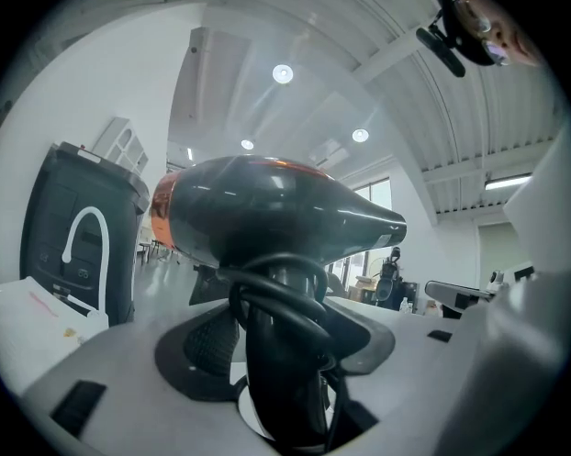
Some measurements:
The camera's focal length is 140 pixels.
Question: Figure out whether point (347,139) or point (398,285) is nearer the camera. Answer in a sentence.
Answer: When point (398,285) and point (347,139) are compared by distance to the camera, the closer is point (398,285).

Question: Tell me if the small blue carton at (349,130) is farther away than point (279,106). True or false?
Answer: I can't answer that: there isn't a small blue carton in the photo.

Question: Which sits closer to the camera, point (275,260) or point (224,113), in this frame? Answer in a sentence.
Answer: Looking at point (275,260) and point (224,113), what sits nearer the lens is point (275,260).

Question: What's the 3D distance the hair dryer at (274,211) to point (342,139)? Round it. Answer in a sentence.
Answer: The straight-line distance between the hair dryer at (274,211) and point (342,139) is 5.9 m.

